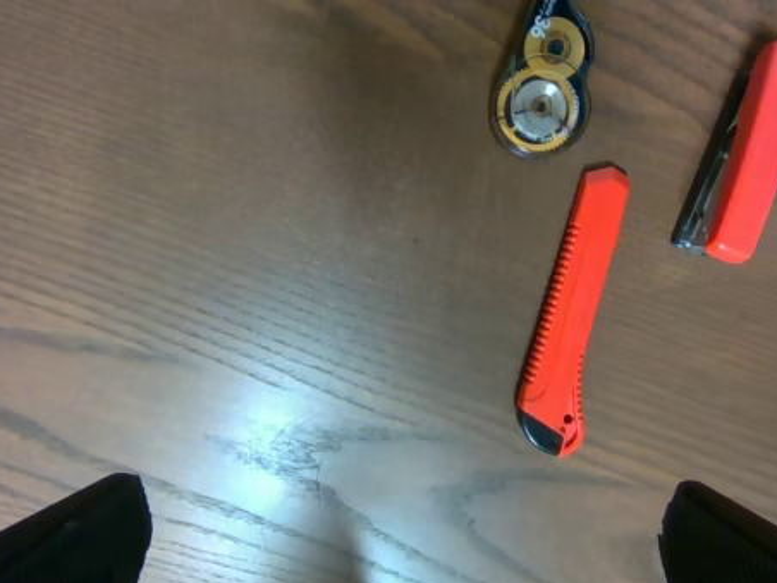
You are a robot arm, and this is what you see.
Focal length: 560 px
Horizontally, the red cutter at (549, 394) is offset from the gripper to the right.
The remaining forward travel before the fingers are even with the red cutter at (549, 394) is 16.5 cm.
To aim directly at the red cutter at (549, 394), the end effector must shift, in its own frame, down.
